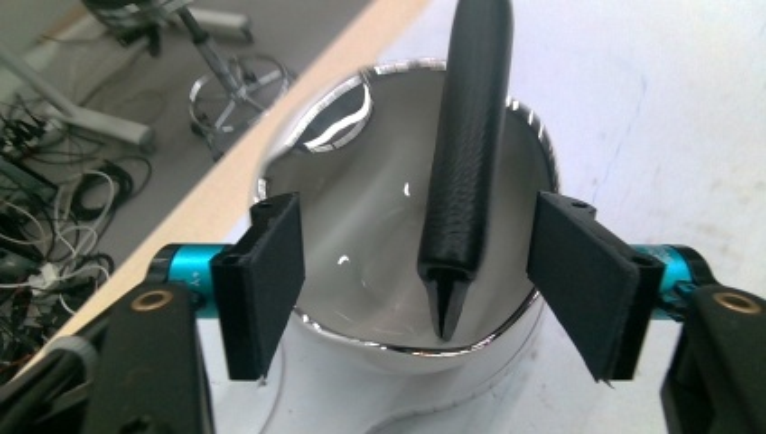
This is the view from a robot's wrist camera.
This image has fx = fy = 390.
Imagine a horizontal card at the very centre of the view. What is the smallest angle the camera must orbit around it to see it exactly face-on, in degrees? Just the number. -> 32
